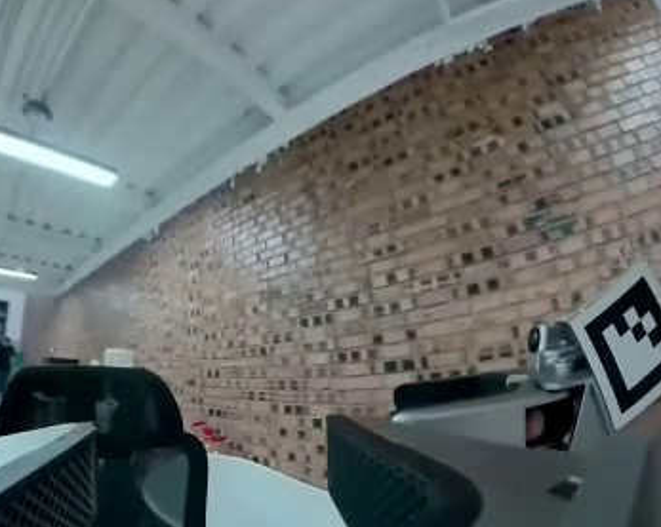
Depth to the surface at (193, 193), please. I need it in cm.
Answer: 215.8 centimetres
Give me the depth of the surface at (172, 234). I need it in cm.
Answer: 218.0 centimetres
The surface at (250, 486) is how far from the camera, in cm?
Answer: 114.0 centimetres
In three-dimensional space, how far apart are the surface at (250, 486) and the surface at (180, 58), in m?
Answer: 2.452 metres
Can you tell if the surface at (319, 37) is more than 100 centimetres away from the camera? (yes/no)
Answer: yes
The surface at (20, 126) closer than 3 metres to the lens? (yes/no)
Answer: yes
